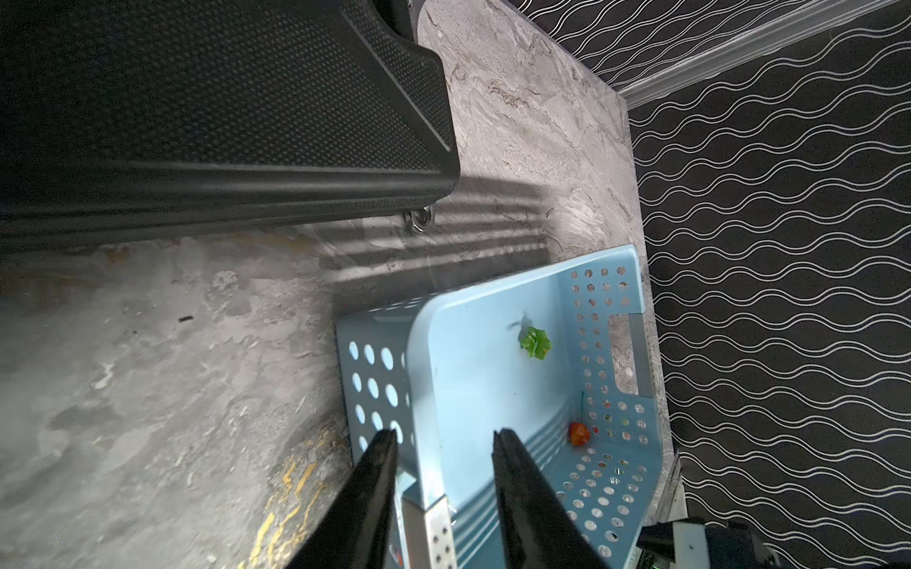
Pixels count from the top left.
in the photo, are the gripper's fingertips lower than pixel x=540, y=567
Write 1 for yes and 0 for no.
0
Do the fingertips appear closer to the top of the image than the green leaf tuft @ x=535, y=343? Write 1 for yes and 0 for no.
0
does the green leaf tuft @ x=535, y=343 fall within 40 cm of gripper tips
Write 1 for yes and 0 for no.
1
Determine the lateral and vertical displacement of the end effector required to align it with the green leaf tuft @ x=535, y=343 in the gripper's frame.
right 8.3 cm and down 10.8 cm
